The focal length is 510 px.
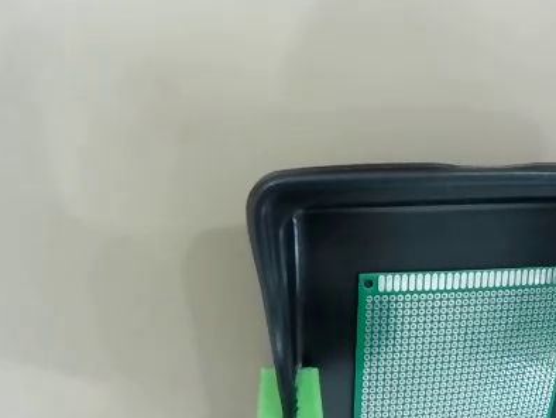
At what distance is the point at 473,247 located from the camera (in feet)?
0.52

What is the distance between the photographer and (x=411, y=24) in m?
0.14

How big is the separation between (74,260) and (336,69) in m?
0.10

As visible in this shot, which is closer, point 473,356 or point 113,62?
point 113,62

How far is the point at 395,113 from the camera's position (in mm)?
150

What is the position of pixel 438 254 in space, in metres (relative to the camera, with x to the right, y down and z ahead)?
(0.052, 0.014, 0.158)

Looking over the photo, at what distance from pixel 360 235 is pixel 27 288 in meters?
0.11

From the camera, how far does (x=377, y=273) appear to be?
0.16 metres

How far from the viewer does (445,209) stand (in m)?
0.15

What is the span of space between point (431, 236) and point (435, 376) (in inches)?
2.01

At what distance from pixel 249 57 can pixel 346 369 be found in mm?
105

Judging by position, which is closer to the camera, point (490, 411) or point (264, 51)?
point (264, 51)

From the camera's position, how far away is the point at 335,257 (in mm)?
157

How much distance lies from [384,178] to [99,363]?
11.2cm

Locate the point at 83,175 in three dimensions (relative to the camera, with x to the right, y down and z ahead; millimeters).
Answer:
(-60, -11, 150)

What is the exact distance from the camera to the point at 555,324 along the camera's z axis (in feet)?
0.54

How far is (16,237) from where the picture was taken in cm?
15.3

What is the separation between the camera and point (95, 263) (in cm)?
15.5

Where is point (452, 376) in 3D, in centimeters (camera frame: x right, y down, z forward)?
(6.2, 5.9, 16.6)

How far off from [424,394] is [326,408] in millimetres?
35
